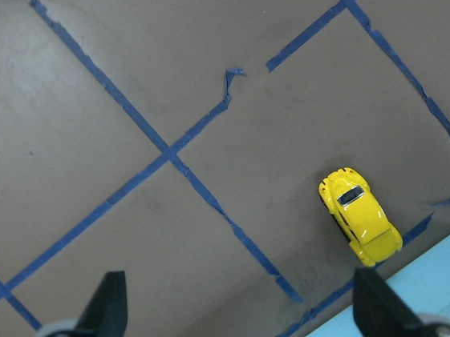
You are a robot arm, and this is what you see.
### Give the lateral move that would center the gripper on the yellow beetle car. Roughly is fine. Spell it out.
twelve centimetres to the right

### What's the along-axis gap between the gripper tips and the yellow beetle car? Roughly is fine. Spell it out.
twenty centimetres

